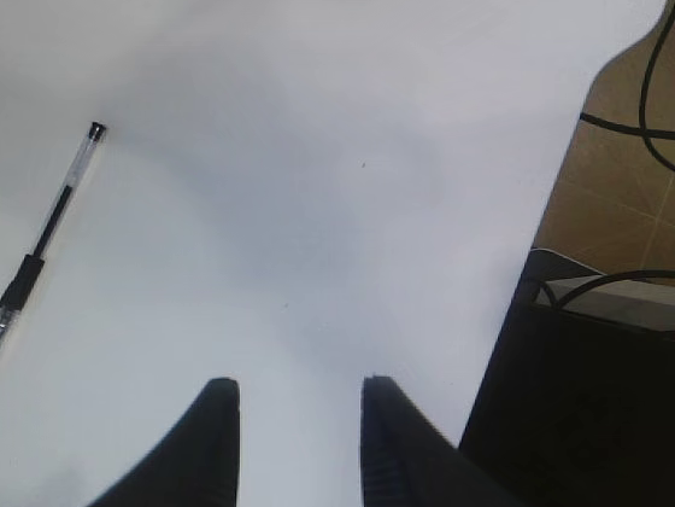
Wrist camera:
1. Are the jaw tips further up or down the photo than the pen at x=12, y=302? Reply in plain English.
In the photo, the jaw tips appear further down.
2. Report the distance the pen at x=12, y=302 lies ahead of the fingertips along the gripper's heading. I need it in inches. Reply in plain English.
Close to 7.5 inches.
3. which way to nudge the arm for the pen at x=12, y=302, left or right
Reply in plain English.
Left, that's it.
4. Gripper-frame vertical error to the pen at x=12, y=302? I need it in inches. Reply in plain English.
Go 2.4 inches down.
